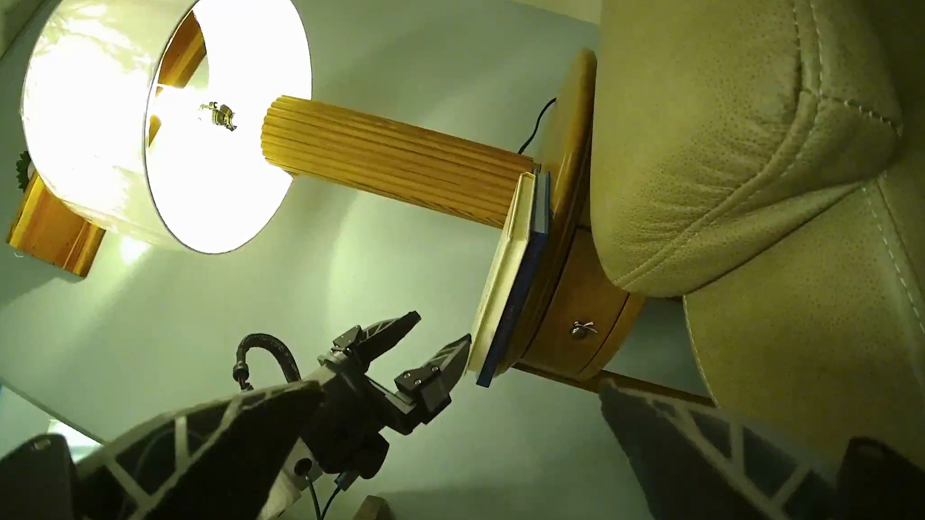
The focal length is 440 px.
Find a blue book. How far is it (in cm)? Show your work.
Position in the image: (542, 201)
Opposite edges: (489, 385), (550, 178)
Span in pixels = √((550 - 489)² + (385 - 178)²) = 216 px
Physical span ≈ 23.1 cm
Depth = focal length · physical span / span in pixels = 440 · 23.1 / 216 = 47.1 cm
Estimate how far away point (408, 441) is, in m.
0.90
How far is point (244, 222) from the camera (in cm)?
82.9
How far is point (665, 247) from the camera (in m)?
0.20
